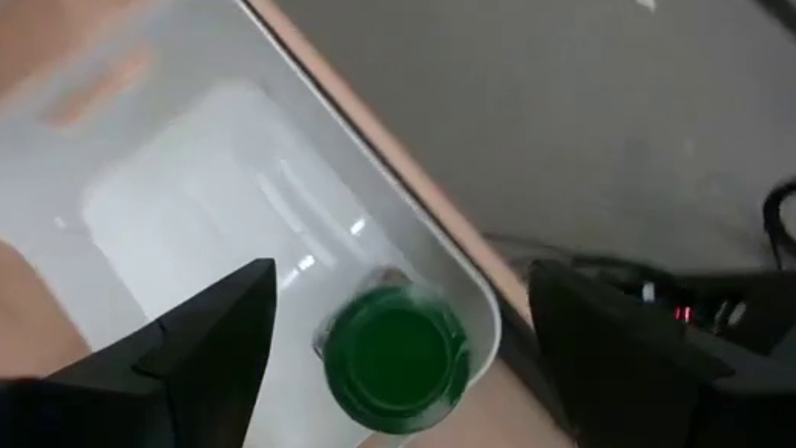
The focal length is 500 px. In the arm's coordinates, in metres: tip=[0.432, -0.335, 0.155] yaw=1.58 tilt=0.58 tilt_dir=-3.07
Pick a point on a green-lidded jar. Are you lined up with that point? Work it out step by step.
Green-lidded jar: at (396, 352)
Where the gripper would land: (396, 285)
Error right in the image ≈ 0.000 m
Error up in the image ≈ -0.020 m
Image right, in the arm's axes = (cos(yaw), sin(yaw)) = (cos(1.58), sin(1.58)) = (-0.009, 1.000)
Image up, in the arm's axes = (-sin(yaw), cos(yaw)) = (-1.000, -0.009)
Move = error right * image right + error up * image up = 0.000 * (-0.009, 1.000) + (-0.020) * (-1.000, -0.009) = (0.020, 0.000) m
New position = tip + move = (0.432, -0.335) + (0.020, 0.000) = (0.452, -0.335) m
Length of the move = sqrt(0.020^2 + 0.000^2) = 0.02000 m
Lined up (within 0.02 m)? 0.02000 >= 0.02, so no
